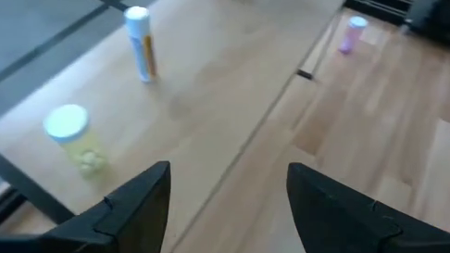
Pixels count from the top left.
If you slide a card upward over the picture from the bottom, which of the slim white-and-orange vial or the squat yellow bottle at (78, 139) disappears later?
the slim white-and-orange vial
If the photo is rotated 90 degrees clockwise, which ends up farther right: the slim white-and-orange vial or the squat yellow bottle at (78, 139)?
the slim white-and-orange vial
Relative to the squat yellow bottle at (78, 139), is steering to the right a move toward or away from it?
away from
